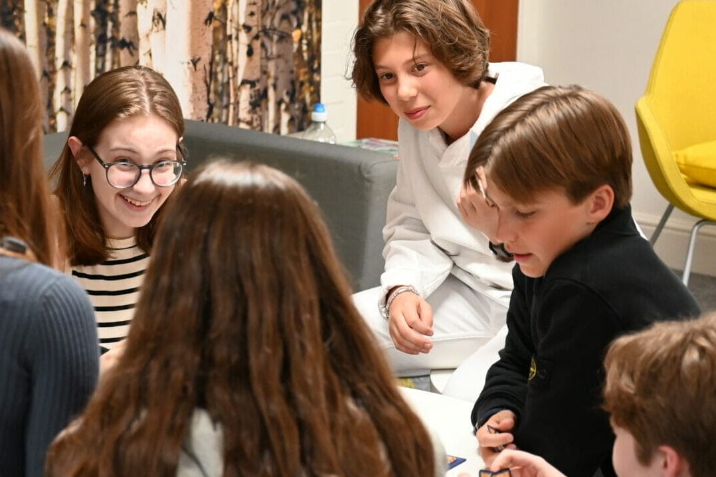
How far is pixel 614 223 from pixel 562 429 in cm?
32

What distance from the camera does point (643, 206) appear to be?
4632mm

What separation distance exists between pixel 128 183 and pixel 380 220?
3.97 ft

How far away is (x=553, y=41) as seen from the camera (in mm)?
4815

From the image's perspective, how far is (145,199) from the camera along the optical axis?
1921 mm

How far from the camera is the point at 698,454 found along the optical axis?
116 centimetres

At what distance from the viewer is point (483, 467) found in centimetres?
148

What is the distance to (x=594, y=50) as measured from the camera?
4687 millimetres

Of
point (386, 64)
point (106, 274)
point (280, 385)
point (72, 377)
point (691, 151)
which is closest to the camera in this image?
point (280, 385)

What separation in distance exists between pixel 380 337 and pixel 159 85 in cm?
89

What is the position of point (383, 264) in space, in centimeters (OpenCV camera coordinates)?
(8, 8, 308)

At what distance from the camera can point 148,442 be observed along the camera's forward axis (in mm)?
931

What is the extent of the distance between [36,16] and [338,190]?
3.37 feet

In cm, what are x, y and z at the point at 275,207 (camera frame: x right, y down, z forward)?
(-8, -3, 98)

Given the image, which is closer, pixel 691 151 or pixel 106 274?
pixel 106 274

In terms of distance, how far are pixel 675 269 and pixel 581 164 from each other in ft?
10.8

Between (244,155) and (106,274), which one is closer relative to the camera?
(106,274)

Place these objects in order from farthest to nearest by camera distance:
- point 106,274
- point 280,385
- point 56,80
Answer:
point 56,80, point 106,274, point 280,385

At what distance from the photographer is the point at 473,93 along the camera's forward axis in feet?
8.22

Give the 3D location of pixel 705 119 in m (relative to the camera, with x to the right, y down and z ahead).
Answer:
(1.39, -0.48, 4.11)

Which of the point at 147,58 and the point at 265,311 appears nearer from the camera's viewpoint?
the point at 265,311

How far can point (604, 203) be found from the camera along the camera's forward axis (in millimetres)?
1527

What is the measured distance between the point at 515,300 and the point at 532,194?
291 mm
